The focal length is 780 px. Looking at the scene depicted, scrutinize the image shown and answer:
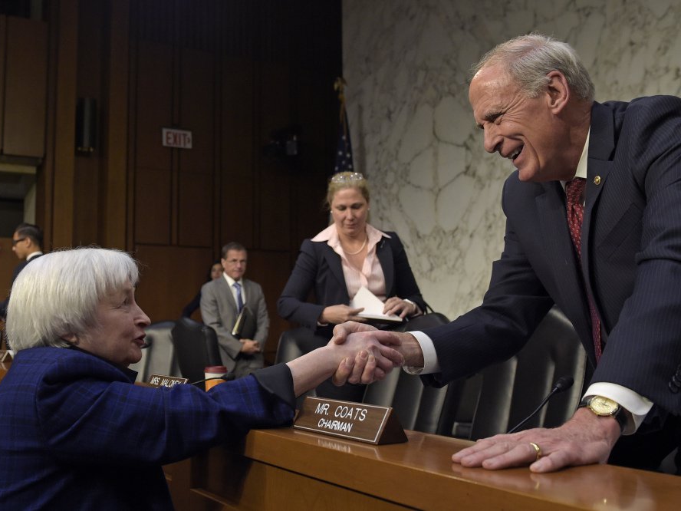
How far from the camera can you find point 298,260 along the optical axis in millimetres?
3973

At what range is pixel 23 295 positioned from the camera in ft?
5.62

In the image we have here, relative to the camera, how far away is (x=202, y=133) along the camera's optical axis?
403 inches

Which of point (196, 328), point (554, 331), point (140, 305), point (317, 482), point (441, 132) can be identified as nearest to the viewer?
point (317, 482)

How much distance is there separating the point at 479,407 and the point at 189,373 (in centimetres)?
167

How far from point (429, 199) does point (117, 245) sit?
15.3ft

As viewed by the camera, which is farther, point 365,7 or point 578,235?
point 365,7

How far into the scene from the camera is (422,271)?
6.38 metres

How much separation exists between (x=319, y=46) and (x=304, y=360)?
988 centimetres

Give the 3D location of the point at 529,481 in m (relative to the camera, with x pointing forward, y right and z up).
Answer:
(1.03, 0.25, -0.30)

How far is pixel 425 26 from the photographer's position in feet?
21.8

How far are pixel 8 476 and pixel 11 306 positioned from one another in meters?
0.39

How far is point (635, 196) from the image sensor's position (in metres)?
1.58

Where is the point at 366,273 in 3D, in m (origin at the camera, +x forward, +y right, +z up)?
(3.87, 0.13, -0.09)

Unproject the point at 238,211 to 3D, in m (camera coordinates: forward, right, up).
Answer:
(10.38, -1.35, 0.59)

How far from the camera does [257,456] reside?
1.55 metres

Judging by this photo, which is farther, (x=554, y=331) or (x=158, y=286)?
(x=158, y=286)

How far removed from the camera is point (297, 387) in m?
1.72

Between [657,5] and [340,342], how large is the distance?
3749 millimetres

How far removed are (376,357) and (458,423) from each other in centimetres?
111

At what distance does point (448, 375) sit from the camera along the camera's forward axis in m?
1.90

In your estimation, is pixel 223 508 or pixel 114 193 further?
pixel 114 193

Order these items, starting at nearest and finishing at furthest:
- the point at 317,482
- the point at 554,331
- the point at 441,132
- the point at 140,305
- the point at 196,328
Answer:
the point at 317,482
the point at 554,331
the point at 196,328
the point at 441,132
the point at 140,305
